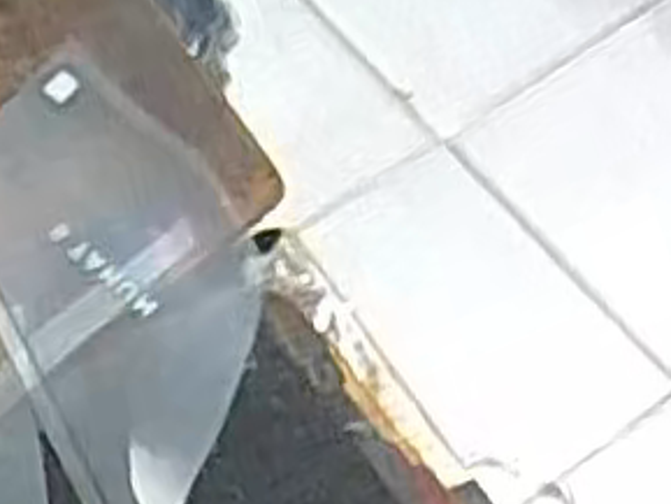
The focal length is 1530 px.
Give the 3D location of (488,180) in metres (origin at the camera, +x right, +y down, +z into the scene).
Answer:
(0.173, -0.082, 1.726)

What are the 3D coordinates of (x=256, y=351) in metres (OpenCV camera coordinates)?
(-0.038, 0.049, 0.754)

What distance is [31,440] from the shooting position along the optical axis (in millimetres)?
738

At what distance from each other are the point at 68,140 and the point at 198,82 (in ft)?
0.237

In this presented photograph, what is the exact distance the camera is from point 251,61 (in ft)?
5.906

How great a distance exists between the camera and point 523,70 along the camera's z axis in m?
1.785

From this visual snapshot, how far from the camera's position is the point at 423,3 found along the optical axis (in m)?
1.846

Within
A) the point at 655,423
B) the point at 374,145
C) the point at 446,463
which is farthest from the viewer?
the point at 374,145

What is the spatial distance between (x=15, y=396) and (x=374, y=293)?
935 mm

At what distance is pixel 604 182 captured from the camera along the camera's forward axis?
1.701m

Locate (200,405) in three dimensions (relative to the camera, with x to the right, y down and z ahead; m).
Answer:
(-0.064, 0.074, 0.746)

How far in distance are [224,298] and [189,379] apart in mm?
45

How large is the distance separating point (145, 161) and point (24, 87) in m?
0.075

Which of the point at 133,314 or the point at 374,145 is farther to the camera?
the point at 374,145

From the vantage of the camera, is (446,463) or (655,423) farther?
(655,423)

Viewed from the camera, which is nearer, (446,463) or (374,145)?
(446,463)

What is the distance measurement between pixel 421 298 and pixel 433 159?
0.182m

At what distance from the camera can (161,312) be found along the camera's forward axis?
0.762 metres

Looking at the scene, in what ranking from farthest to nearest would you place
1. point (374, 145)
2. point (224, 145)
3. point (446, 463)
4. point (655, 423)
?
point (374, 145), point (655, 423), point (224, 145), point (446, 463)

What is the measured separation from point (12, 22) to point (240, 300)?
7.83 inches

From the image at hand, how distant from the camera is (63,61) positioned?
817 mm

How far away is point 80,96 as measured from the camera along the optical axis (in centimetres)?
81.1

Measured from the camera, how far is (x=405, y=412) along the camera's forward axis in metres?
0.735
